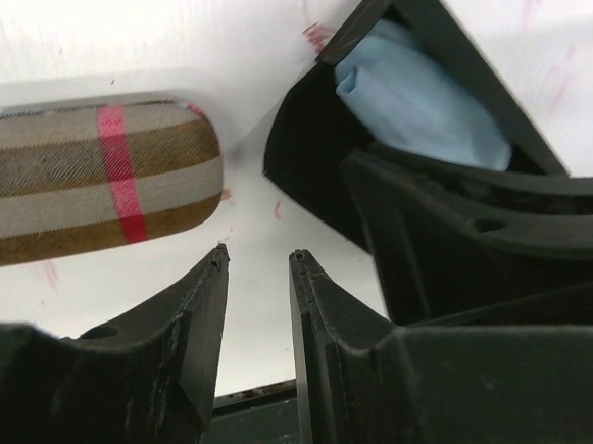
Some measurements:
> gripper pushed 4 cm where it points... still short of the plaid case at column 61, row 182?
no
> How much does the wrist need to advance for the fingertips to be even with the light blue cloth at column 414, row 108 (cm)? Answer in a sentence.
The approach-axis offset between the TCP and the light blue cloth at column 414, row 108 is 8.3 cm.
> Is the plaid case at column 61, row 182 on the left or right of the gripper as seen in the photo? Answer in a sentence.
In the photo, the plaid case at column 61, row 182 is found to the left of the gripper.
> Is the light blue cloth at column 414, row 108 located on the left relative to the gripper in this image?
no
